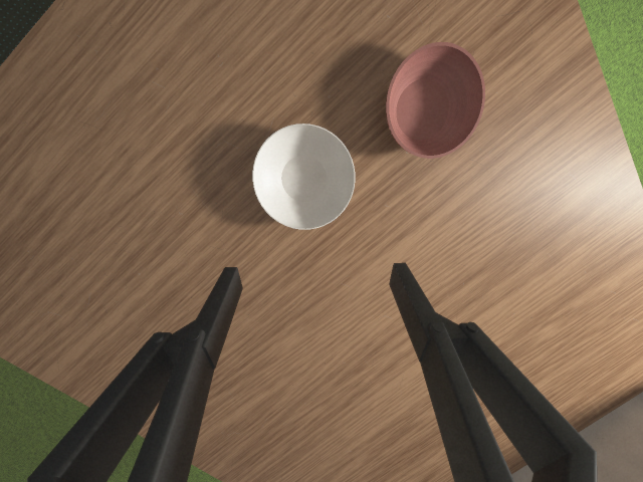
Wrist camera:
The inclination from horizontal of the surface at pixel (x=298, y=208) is 30 degrees.
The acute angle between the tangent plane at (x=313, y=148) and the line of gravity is 59 degrees.
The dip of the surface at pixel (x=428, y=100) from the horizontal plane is 0 degrees.
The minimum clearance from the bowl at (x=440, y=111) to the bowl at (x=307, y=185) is 2 in.
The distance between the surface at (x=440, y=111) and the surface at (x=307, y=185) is 7 in.
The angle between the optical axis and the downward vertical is 17 degrees.
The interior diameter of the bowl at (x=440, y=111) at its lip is 4 in.
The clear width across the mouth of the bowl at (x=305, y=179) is 5 in.
